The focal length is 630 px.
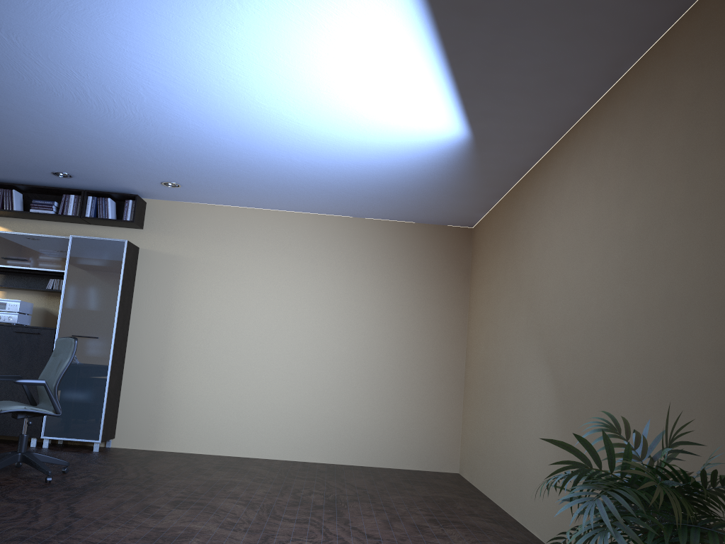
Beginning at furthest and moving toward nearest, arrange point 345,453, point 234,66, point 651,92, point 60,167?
point 345,453
point 60,167
point 234,66
point 651,92

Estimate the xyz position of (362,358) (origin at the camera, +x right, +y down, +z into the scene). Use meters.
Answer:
(0.00, 0.85, 7.67)

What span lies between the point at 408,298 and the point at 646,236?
14.9ft

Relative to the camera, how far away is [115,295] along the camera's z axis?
282 inches

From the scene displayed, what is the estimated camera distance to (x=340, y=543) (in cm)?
406

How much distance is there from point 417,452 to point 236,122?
4.46 meters

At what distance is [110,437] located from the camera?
724cm

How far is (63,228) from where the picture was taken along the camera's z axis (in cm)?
769

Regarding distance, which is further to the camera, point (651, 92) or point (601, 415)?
point (601, 415)

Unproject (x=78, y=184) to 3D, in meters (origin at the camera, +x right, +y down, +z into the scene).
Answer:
(-3.34, -1.22, 7.38)

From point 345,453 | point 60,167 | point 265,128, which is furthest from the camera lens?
point 345,453

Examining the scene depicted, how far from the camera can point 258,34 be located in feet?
12.2

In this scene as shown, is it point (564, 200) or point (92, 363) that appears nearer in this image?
point (564, 200)

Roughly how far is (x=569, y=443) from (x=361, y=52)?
9.38 ft

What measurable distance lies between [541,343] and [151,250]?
16.3 feet

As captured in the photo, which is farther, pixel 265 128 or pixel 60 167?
pixel 60 167

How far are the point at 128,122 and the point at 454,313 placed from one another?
435 cm

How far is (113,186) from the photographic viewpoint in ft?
24.1

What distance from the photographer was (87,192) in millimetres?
7433

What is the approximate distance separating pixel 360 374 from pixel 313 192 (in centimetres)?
228

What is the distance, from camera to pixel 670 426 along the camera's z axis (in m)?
2.98

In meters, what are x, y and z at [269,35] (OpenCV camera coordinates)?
(-0.55, -1.49, 3.70)

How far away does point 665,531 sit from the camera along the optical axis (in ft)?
5.09
